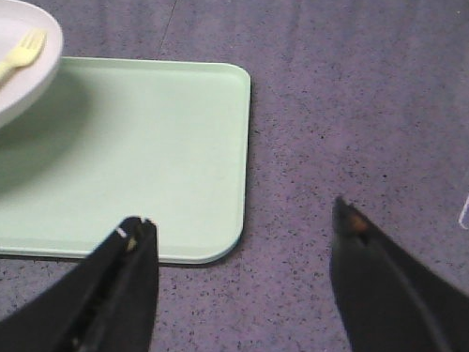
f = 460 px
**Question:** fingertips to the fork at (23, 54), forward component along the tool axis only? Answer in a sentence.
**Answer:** Measured along the approach axis, the fingertips are short of the fork at (23, 54) by 33.9 centimetres.

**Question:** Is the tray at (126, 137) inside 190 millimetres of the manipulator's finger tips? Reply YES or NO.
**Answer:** NO

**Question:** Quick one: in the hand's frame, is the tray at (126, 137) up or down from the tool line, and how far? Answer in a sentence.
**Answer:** In the gripper's own frame, the vertical correction needed to align with the tray at (126, 137) is 10.1 centimetres down.

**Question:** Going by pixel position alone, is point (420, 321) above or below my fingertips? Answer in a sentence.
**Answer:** Point (420, 321) appears below the fingertips in the image.

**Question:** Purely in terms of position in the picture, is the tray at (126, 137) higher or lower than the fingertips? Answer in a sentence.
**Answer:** In the picture, the tray at (126, 137) appears higher than the fingertips.

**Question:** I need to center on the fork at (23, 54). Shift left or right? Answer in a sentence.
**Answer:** Compared with the jaws, the fork at (23, 54) is off to the left.

